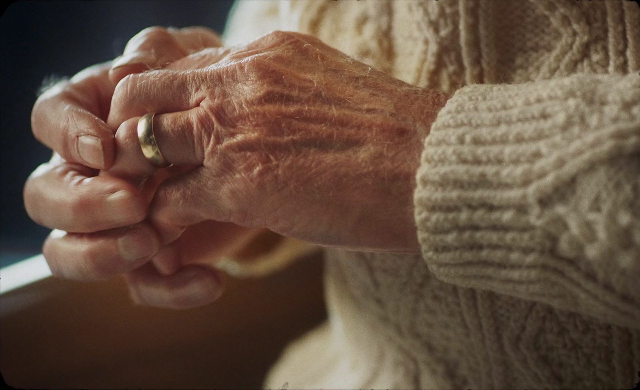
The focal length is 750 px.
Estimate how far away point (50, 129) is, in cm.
30.9
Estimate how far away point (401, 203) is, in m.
0.261
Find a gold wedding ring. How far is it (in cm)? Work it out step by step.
Location: (150, 141)
Edges: (142, 117), (159, 167)
Size in pixels = √((159 − 142)² + (167 − 117)²) = 53 px
Physical size ≈ 2.0 cm
Depth = focal length × physical size ÷ size in pixels = 750 × 2.0 ÷ 53 = 28.3 cm
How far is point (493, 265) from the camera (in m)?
0.250
